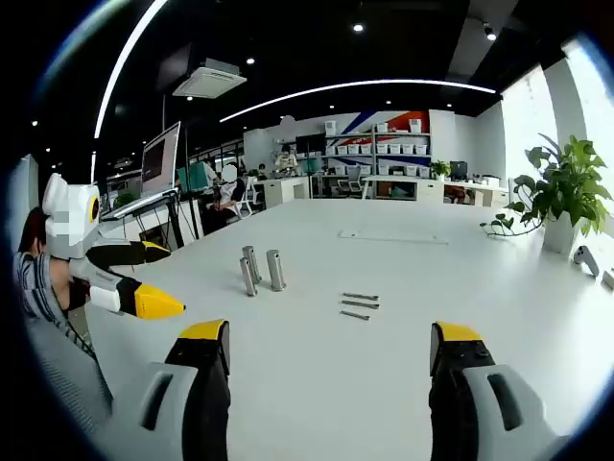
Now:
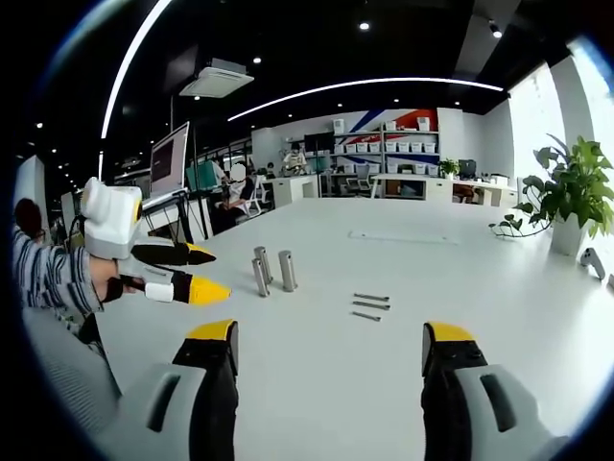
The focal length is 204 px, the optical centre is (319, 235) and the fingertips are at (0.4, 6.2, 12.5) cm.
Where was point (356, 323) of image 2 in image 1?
[347, 322]
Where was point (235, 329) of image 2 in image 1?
[226, 329]
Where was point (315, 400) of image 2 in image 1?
[305, 400]
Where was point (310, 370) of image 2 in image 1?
[300, 370]
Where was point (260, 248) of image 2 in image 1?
[248, 247]
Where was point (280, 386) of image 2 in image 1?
[271, 386]
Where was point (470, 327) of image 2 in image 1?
[475, 326]
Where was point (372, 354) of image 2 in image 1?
[363, 354]
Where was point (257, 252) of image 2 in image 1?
[245, 251]
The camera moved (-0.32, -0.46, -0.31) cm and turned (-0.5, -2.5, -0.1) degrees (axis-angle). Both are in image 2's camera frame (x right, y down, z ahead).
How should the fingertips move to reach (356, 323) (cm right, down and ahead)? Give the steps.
In image 1: (347, 322)
Lens distortion: small
Without the rotation = (347, 322) rotated by (0.5, 2.5, 0.1) degrees = (356, 321)
Disparity in y = 321 - 323 = -2 px, too small to triangulate
Depth ≈ 23.9 cm
Right of the camera ≈ 4.7 cm
Down from the camera ≈ 11.1 cm
Offset = (right, down, depth) - fingertips = (4.7, 11.1, 23.9) - (0.4, 6.2, 12.5) = (4.3, 4.9, 11.4) cm
Would the fingertips close on that exact spot? no
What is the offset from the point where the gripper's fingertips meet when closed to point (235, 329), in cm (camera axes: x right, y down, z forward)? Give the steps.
In image 1: (226, 329)
Lens distortion: too large to triangulate
Depth ≈ 13.1 cm
Right of the camera ≈ -6.3 cm
Down from the camera ≈ 7.0 cm
Offset = (right, down, depth) - fingertips = (-6.3, 7.0, 13.1) - (0.4, 6.2, 12.5) = (-6.7, 0.8, 0.6) cm
Would the fingertips close on that exact spot? no
